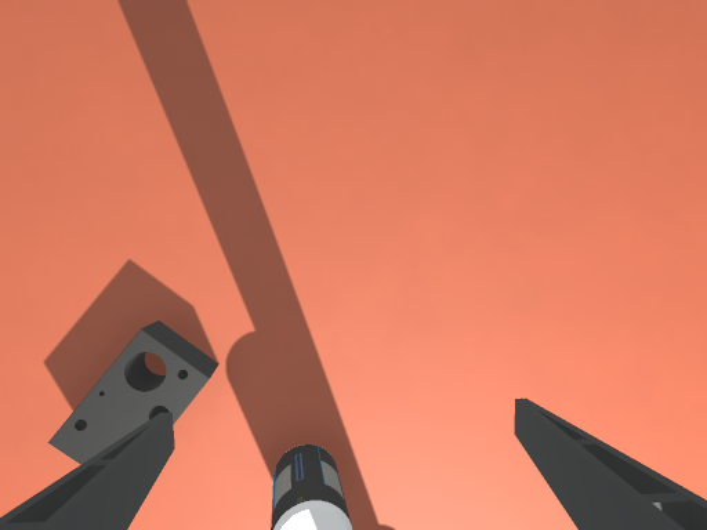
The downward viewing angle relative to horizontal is 81 degrees.
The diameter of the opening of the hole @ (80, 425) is 0.4 inches.
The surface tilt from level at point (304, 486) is 90 degrees.
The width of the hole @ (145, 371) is 1.4 inches.
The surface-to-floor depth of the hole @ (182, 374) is 0.6 inches.
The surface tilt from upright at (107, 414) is 90 degrees.
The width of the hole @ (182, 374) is 0.4 inches.
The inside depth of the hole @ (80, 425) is 0.3 inches.
